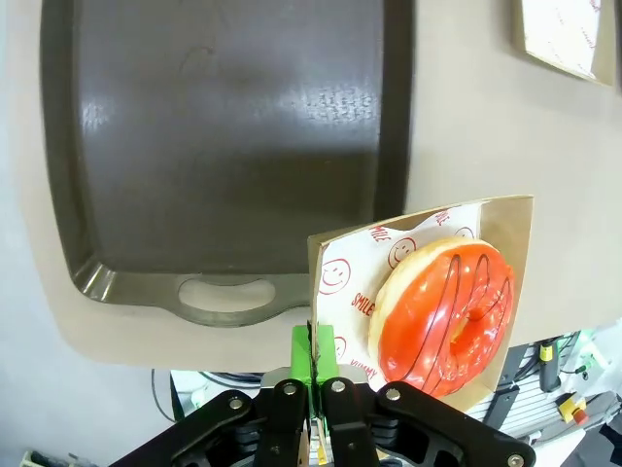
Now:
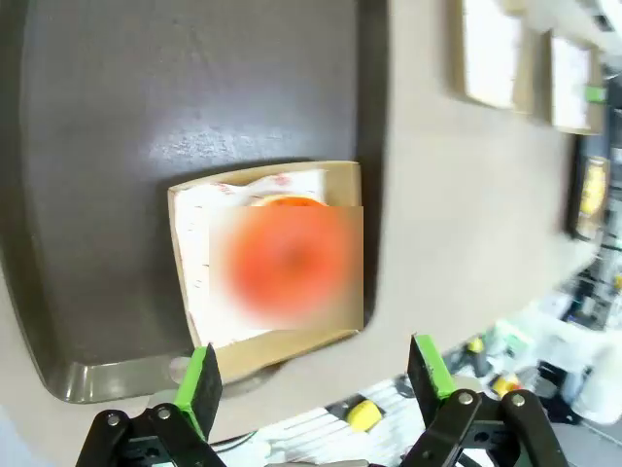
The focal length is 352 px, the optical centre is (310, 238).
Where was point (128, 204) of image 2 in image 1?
[152, 136]
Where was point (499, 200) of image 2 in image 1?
[574, 187]
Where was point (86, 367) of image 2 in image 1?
[109, 271]
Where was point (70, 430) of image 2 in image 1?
[93, 325]
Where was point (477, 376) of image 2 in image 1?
[543, 389]
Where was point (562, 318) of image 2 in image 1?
out of view
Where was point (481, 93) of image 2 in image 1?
[552, 56]
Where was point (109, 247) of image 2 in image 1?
[135, 171]
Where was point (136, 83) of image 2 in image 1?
[162, 36]
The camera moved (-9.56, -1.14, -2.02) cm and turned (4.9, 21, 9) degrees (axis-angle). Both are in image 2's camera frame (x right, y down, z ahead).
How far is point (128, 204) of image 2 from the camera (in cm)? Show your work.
In image 1: (152, 136)
Lens distortion: too large to triangulate
Depth ~ 21.4 cm
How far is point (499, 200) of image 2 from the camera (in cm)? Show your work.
In image 1: (574, 187)
Lens distortion: too large to triangulate
Depth ~ 40.8 cm
